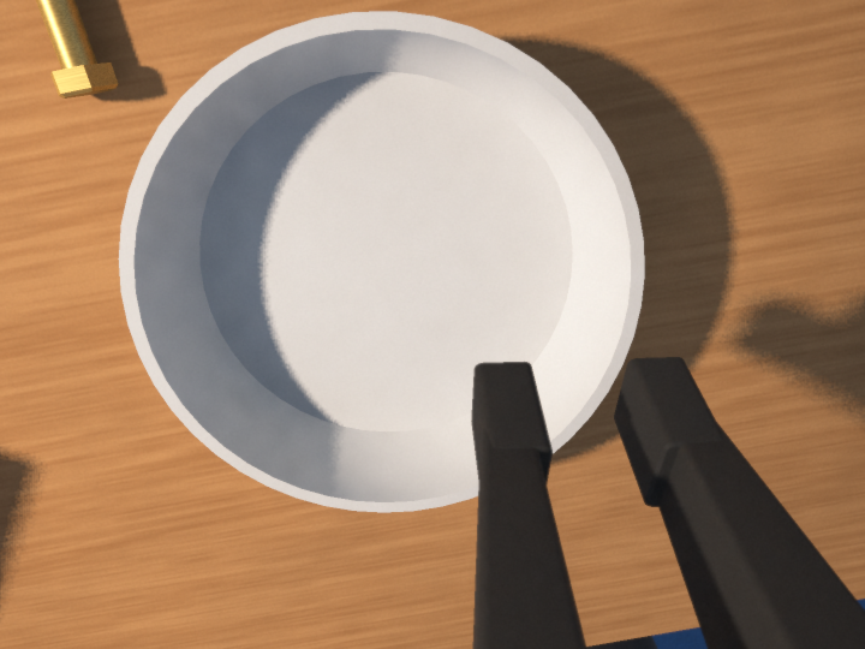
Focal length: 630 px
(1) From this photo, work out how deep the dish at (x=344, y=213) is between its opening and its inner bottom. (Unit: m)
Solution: 0.023 metres.
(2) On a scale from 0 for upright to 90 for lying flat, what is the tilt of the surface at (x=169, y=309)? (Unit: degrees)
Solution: 19 deg.
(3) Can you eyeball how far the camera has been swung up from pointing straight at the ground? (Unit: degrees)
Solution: 22 deg.
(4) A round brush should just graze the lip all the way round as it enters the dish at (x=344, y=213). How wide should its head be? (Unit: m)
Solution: 0.113 metres.
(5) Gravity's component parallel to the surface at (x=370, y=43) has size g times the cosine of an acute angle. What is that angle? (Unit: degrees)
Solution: 19 deg.
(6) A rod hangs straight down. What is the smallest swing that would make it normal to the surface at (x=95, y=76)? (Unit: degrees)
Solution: 60 deg.
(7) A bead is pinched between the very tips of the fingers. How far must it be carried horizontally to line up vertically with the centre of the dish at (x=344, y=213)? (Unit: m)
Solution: 0.033 metres.
